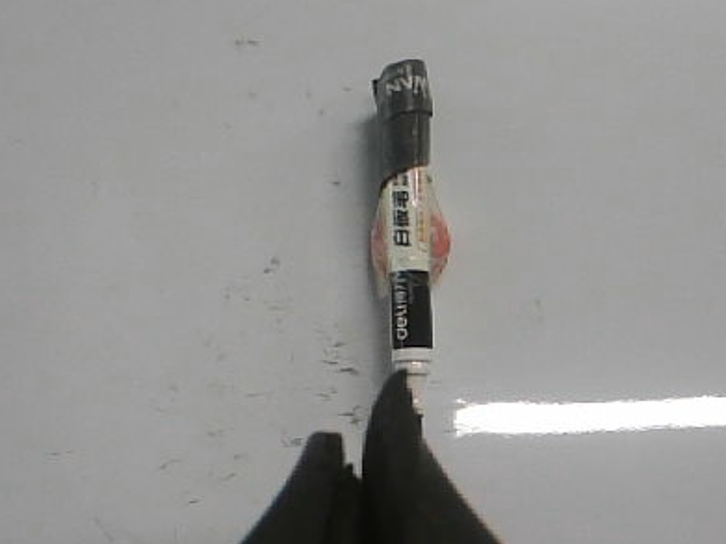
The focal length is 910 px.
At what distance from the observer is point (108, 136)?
35.9 centimetres

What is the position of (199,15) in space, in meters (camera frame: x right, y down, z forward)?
(-0.065, -0.102, 0.368)

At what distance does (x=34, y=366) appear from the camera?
1.116ft

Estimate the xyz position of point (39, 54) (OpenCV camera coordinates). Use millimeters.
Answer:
(-128, -86, 367)

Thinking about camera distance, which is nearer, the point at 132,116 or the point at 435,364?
the point at 435,364

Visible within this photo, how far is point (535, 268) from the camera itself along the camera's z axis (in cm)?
34.2

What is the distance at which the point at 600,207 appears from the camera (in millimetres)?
347

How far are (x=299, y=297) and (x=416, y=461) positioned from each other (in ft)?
0.769

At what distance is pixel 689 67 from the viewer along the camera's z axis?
1.170 ft

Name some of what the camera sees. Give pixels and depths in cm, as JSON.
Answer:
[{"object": "capped marker", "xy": [405, 218], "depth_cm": 32.2}]

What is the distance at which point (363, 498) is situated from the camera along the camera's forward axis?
12.2 centimetres

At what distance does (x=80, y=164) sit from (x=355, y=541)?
0.916 ft

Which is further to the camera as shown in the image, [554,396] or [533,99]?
[533,99]

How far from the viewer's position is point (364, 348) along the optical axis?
338 millimetres

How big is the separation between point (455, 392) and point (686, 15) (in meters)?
0.174

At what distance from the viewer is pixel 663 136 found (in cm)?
35.1

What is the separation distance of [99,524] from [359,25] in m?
0.214
